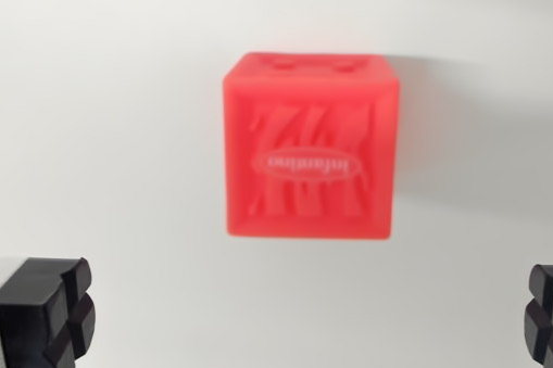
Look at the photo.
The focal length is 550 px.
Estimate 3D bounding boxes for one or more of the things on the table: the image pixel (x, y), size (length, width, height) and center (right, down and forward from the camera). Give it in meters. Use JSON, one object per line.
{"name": "red rubber block", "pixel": [310, 139], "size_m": [0.054, 0.052, 0.053], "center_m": [0.013, -0.018, 0.196]}

